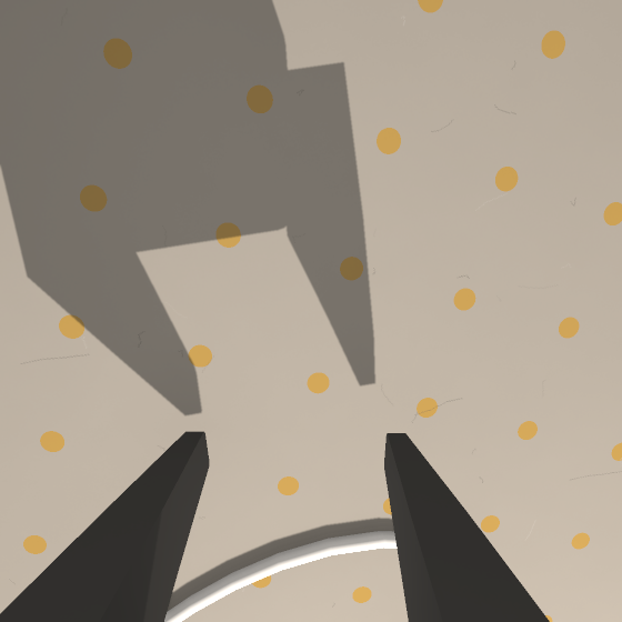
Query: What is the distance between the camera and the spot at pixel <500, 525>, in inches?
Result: 7.1 in, roughly.
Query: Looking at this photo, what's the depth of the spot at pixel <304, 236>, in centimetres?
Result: It's roughly 14.6 cm from the lens.
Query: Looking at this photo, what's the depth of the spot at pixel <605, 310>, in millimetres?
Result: 163 mm.
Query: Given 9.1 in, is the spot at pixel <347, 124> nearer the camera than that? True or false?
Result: true
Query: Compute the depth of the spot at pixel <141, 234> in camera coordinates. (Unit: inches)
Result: It's about 5.5 in away.
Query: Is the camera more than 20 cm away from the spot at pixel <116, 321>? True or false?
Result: false
